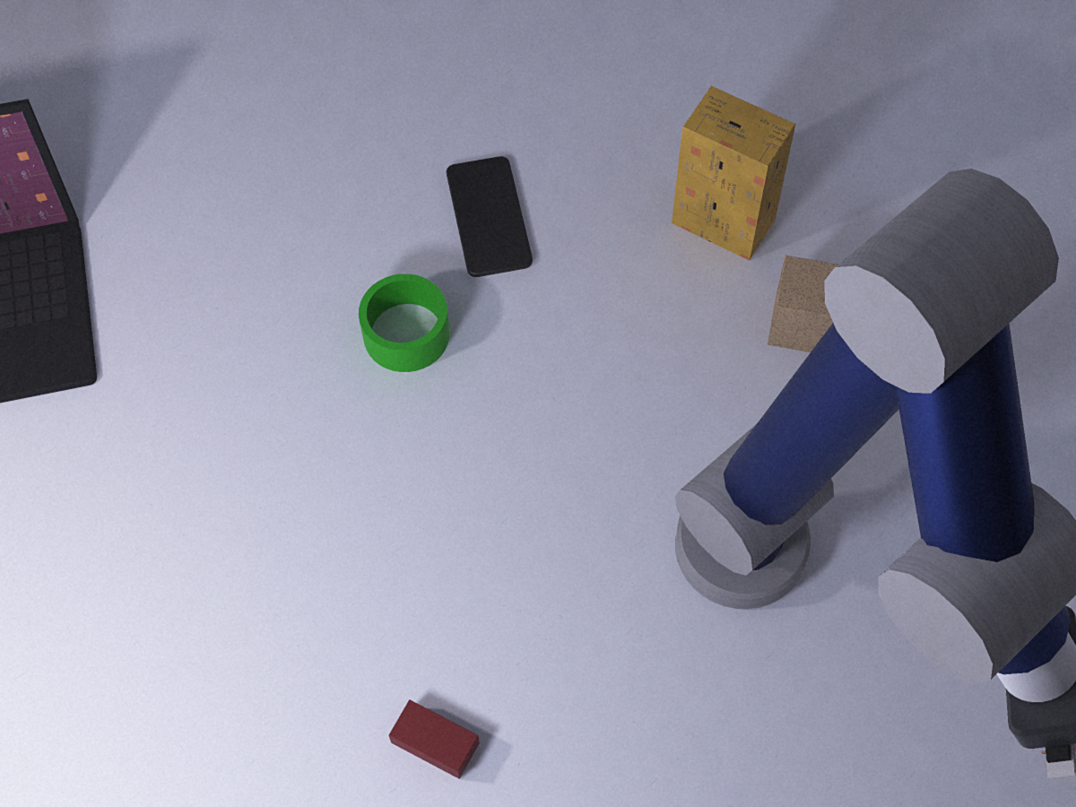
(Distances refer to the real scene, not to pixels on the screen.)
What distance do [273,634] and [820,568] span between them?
0.541m

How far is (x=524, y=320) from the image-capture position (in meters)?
1.717

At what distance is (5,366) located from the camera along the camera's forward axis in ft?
5.524

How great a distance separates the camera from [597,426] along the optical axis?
165.7cm

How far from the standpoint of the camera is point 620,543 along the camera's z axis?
1.595 meters

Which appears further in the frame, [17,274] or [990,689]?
[17,274]

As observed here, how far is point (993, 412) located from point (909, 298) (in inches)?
4.40

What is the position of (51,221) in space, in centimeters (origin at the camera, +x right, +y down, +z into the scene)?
(-53.5, -20.0, 175.4)

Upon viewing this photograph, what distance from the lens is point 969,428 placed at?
1016mm

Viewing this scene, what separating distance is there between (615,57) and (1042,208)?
0.518 meters

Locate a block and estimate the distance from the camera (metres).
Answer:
(434, 739), 1.477 metres

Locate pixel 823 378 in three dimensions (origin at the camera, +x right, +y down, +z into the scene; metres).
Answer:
(0.205, -0.018, 1.148)

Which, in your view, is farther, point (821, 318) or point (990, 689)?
point (821, 318)

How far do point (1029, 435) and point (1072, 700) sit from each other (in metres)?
0.537

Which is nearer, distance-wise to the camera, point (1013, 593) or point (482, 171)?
point (1013, 593)

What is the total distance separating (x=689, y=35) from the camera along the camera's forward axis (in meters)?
1.897

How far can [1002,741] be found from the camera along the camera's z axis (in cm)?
149.9

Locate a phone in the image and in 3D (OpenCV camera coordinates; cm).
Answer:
(489,216), at (-5.4, -20.7, 177.0)

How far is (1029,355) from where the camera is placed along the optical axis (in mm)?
1690
